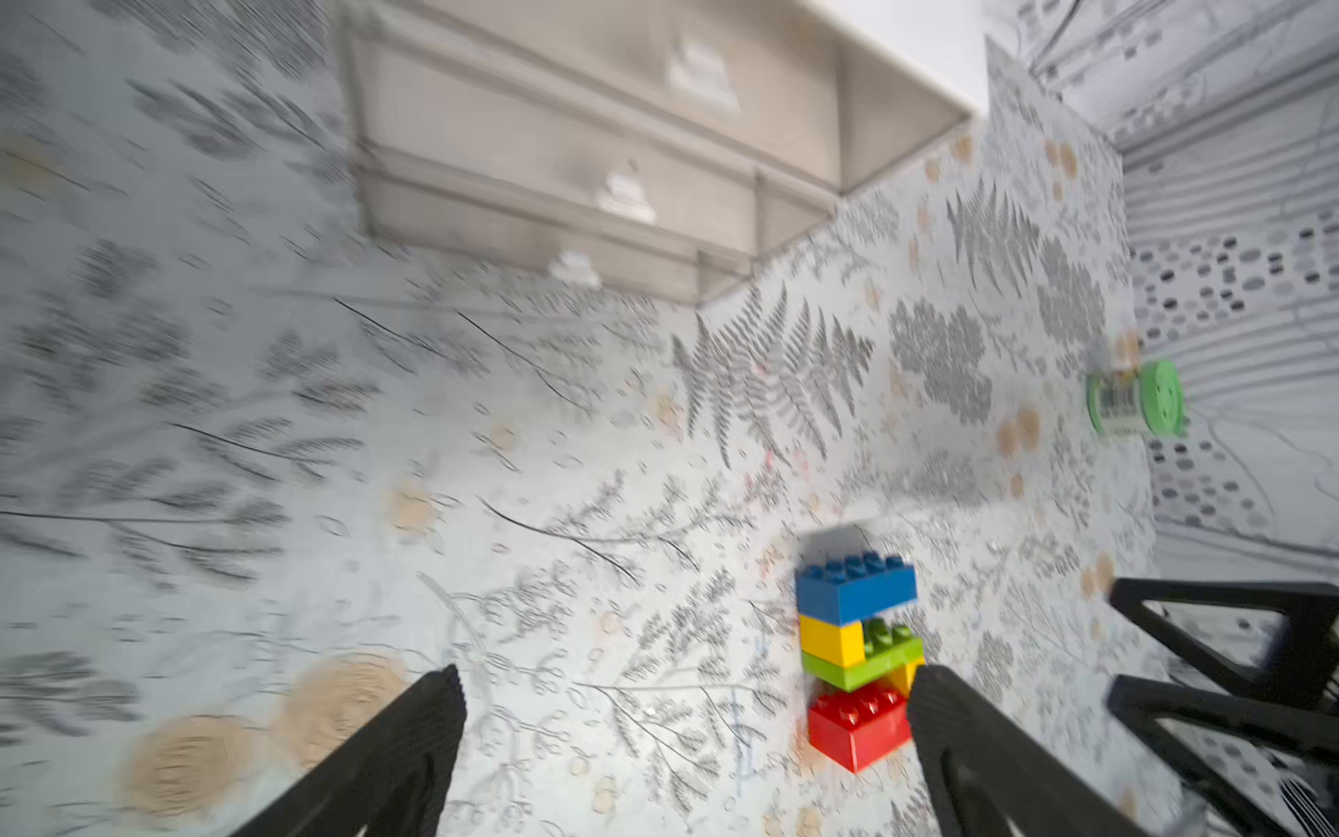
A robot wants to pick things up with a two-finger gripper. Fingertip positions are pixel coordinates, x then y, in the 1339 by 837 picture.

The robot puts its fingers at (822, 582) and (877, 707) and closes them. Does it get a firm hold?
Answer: No

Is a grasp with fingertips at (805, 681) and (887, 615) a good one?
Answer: Yes

